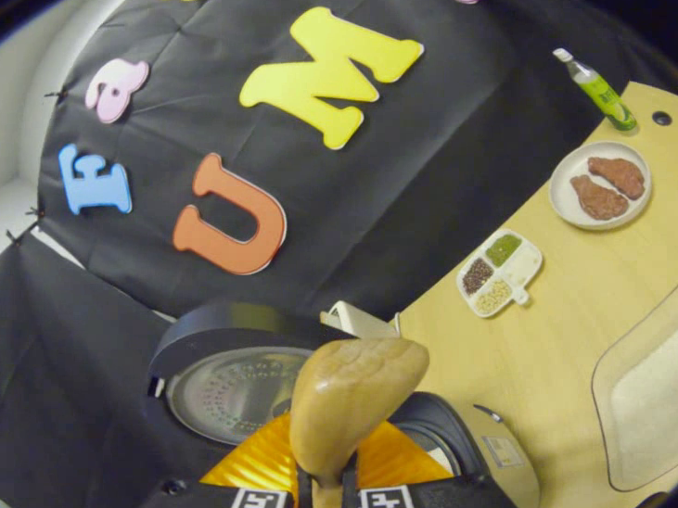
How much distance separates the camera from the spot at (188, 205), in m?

0.704 metres.

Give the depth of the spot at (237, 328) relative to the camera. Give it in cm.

17.8 centimetres.

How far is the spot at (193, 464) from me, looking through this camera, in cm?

56.2 centimetres.

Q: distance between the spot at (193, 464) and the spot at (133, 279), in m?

0.689 metres.

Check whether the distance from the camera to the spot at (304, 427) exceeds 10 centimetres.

No.

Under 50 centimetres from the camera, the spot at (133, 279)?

No.

